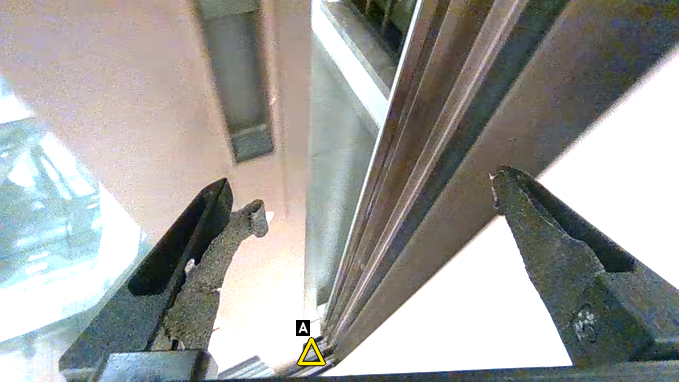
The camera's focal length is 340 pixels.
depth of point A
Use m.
1.036 metres.
